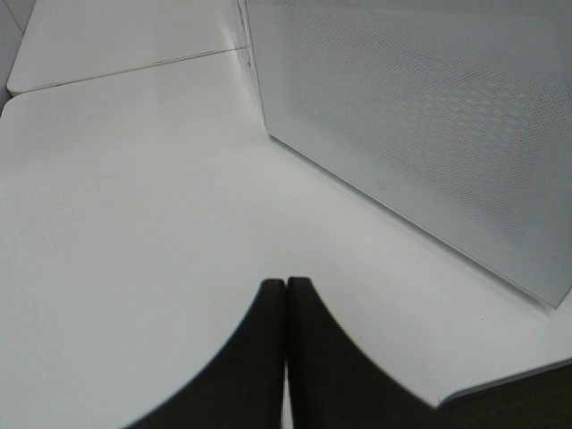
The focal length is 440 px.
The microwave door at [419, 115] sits 34 cm from the camera.
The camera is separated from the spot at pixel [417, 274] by 41 cm.
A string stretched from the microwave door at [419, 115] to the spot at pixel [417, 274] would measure 15 cm.
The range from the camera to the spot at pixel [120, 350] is 39 cm.
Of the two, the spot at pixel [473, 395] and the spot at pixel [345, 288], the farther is the spot at pixel [345, 288].
